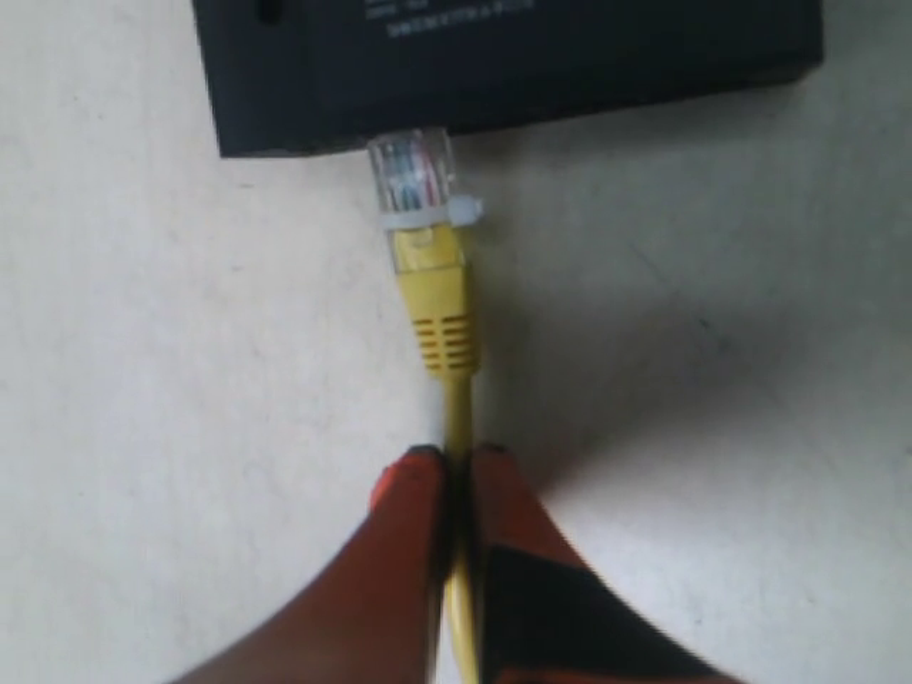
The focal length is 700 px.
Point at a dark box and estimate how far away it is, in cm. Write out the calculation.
Pixel: (311, 77)
Endpoints: (208, 78), (795, 78)
Span in pixels = 795 − 208 = 587 px
Real span ≈ 7.6 cm
Depth = focal length × real span / span in pixels = 700 × 7.6 / 587 = 9.1 cm
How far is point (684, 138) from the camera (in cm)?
10.2
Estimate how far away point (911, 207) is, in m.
0.10
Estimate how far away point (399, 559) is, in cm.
8.0
